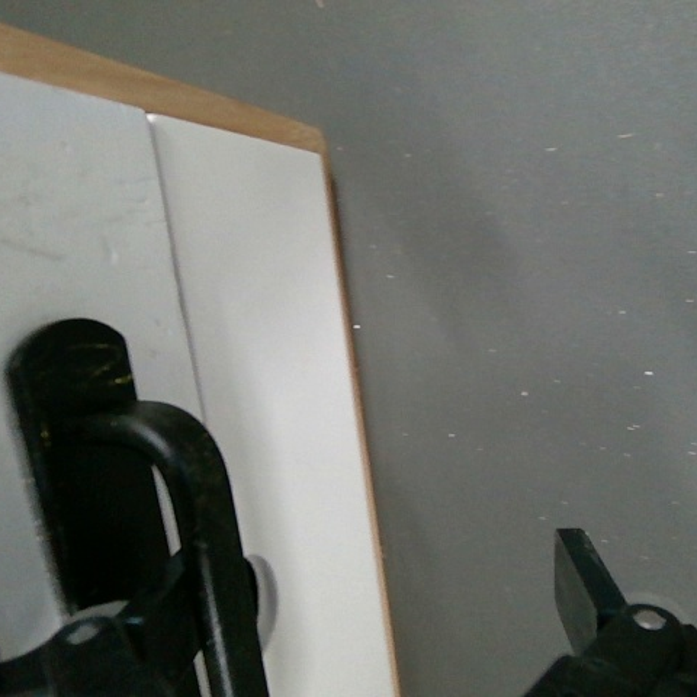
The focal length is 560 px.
* **the handle located at (199, 508) alignment move from the gripper axis (centimetres):** 4.2 to the left, 3.0 up
